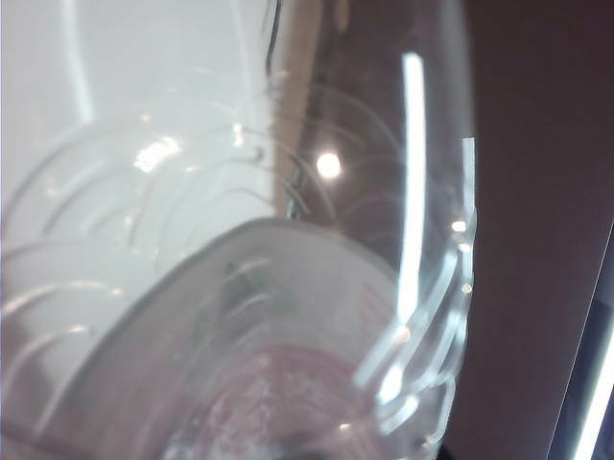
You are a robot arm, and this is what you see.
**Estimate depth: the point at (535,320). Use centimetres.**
42.6 cm

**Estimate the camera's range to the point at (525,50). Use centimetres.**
42.3 cm

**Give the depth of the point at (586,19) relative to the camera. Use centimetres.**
40.5 cm

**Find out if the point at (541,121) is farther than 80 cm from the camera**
no

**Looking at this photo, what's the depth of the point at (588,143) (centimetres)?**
40.7 cm

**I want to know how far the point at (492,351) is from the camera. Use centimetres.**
44.0 cm

